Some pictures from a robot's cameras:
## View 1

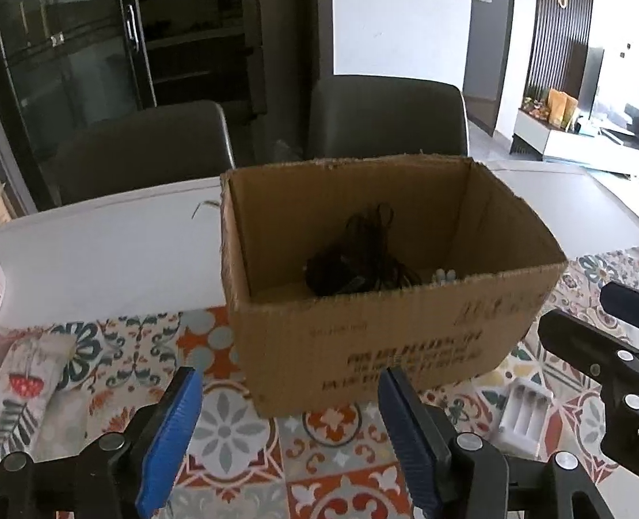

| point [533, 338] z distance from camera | 33.6 cm |
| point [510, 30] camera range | 206.6 cm |
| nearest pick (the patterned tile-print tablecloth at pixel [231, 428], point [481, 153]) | the patterned tile-print tablecloth at pixel [231, 428] |
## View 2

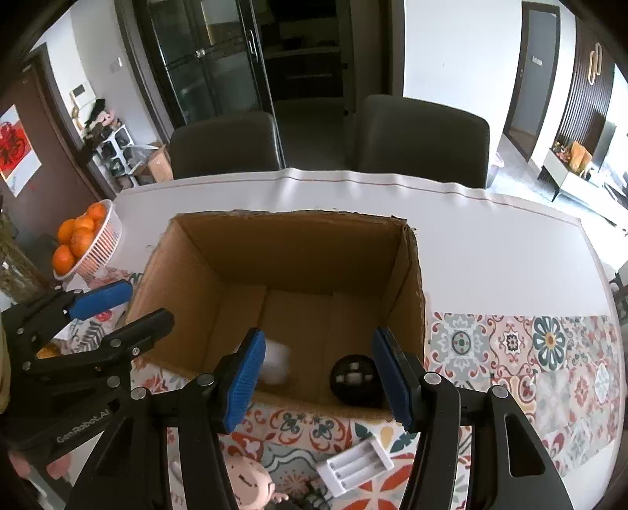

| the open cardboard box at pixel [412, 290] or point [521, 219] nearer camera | the open cardboard box at pixel [412, 290] |
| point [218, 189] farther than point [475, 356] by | 24.2 cm |
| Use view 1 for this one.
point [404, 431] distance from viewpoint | 8.3 cm |
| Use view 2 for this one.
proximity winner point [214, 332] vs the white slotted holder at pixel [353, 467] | the white slotted holder at pixel [353, 467] |
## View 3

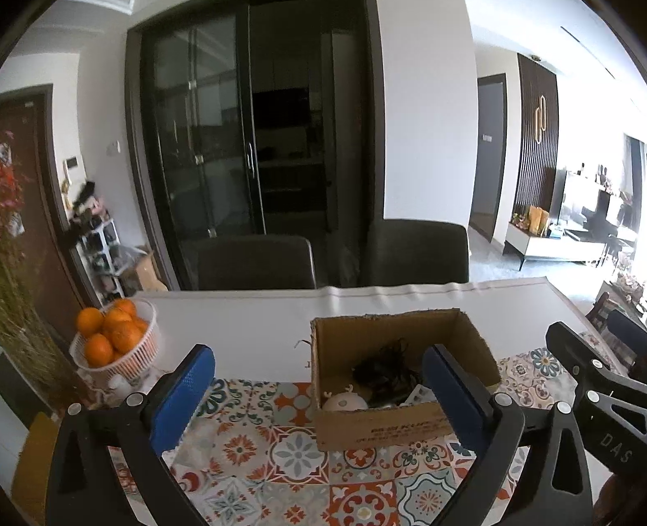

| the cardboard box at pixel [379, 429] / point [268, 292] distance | 48.4 cm |
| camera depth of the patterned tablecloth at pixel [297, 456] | 29.2 cm |
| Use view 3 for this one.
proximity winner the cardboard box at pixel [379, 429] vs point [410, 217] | the cardboard box at pixel [379, 429] |
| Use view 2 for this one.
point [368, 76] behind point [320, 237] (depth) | 79.2 cm |
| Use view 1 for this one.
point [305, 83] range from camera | 144.1 cm |
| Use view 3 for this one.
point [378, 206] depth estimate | 139.8 cm |
